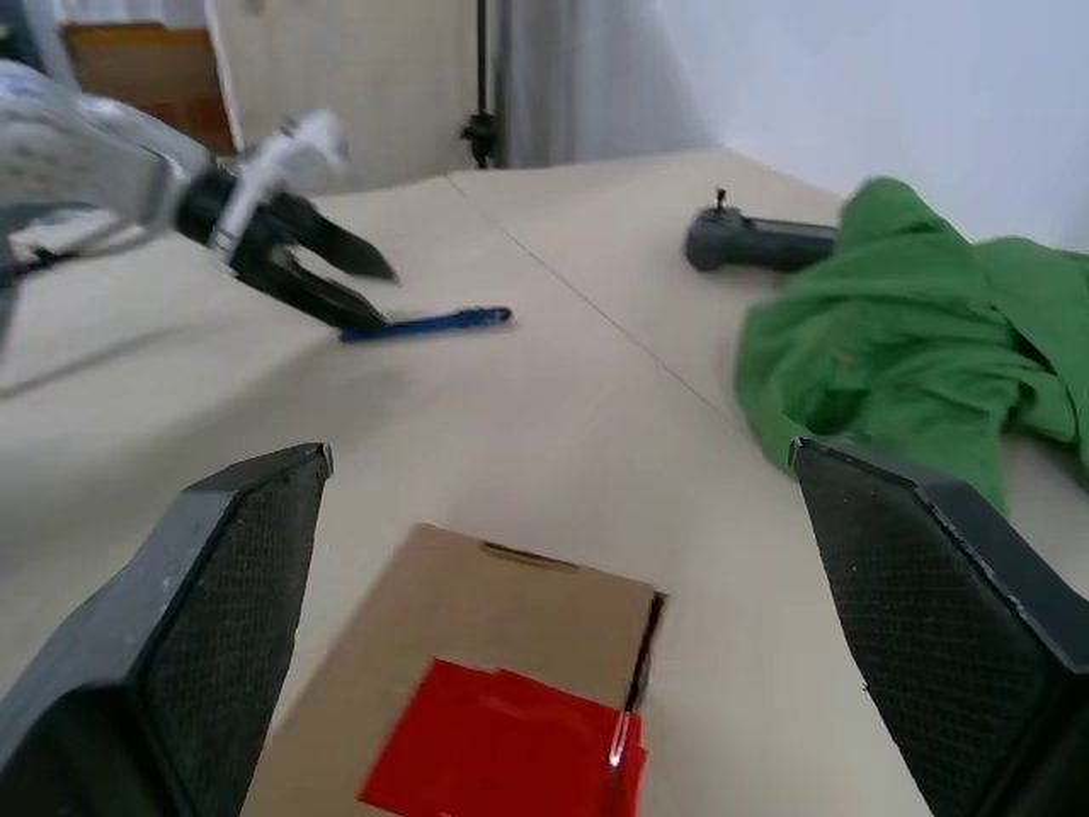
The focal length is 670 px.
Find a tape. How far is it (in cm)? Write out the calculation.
Position in the image: (502, 749)
Opposite edges: (392, 733), (640, 773)
Apparent size = √((640 − 392)² + (773 − 733)²) = 251 px
Real size ≈ 6.9 cm
Distance from the camera = focal length × real size ÷ apparent size = 670 × 6.9 ÷ 251 = 18.4 cm
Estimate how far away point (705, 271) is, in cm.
58.1
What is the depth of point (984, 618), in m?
0.063
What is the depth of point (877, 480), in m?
0.080
